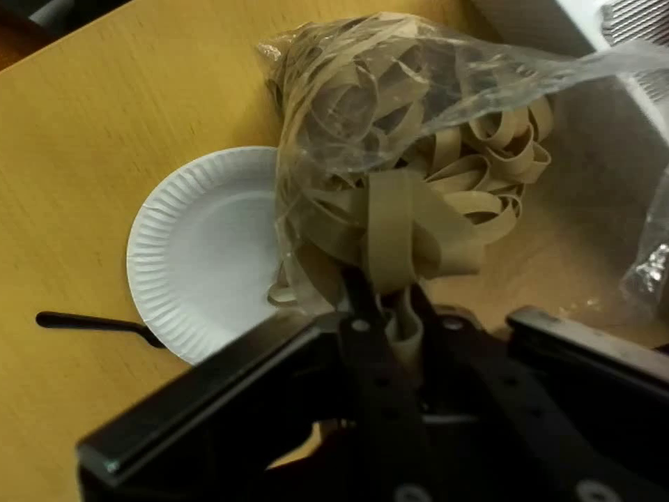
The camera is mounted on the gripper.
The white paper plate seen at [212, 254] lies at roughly 43.9 cm from the camera.
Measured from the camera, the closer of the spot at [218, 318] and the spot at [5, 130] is the spot at [5, 130].
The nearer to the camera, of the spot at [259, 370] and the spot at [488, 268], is the spot at [259, 370].
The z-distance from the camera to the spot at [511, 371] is 10.5 cm.
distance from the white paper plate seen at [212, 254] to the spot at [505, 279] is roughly 25.6 cm
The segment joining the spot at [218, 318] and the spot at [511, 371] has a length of 38.9 cm.
